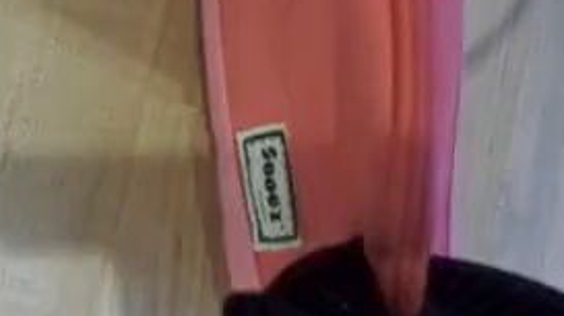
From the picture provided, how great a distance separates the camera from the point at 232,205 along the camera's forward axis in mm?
237

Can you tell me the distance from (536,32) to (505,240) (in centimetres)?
8.1

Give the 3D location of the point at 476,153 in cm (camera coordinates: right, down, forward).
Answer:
(7.2, -0.1, 29.0)

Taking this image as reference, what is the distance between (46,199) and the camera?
0.25m

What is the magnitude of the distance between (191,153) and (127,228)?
0.03 metres

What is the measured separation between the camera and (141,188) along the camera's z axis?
0.26m

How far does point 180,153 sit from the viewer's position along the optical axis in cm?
26.1

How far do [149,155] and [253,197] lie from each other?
0.05 m

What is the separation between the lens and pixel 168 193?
0.26 metres

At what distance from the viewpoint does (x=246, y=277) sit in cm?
23.4

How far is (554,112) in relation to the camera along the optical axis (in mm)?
301

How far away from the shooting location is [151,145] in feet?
0.85

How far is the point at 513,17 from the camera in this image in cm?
30.2

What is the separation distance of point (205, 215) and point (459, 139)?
10.0cm

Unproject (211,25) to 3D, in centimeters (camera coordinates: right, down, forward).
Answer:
(-2.3, -4.2, 24.3)

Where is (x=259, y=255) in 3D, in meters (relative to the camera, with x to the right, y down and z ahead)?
(-0.007, 0.029, 0.225)

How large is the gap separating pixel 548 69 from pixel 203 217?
0.478 ft
